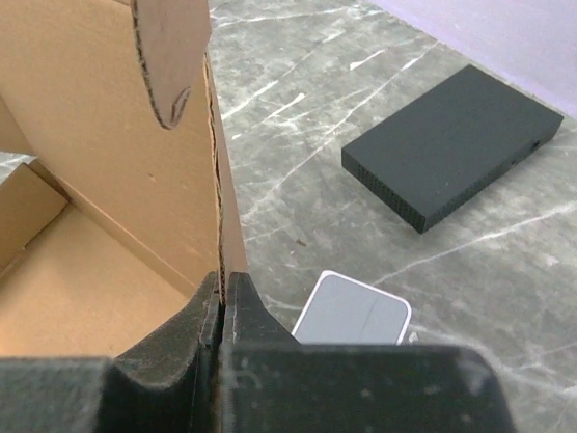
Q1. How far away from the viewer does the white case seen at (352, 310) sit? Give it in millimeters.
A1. About 323 mm

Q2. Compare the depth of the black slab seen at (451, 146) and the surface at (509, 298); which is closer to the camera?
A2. The surface at (509, 298)

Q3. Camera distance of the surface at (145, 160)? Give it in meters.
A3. About 0.220 m

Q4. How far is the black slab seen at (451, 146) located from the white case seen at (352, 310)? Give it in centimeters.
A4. About 17.1 cm

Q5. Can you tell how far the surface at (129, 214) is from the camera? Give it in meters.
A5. About 0.302 m

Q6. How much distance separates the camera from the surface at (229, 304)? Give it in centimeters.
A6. About 10.9 cm

